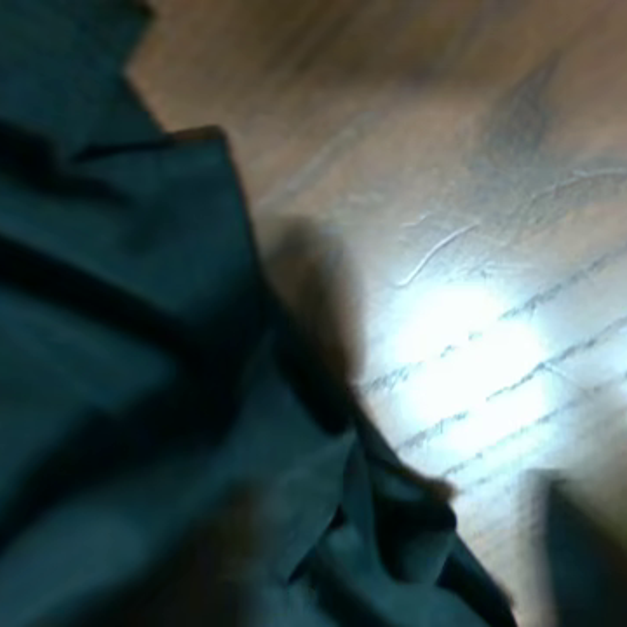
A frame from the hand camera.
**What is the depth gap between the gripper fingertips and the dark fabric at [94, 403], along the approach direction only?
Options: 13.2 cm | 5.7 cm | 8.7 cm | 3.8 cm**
8.7 cm

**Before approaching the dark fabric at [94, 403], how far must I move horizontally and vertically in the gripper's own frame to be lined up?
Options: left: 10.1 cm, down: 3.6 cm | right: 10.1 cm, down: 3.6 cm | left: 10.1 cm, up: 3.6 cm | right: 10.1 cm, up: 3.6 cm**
left: 10.1 cm, down: 3.6 cm

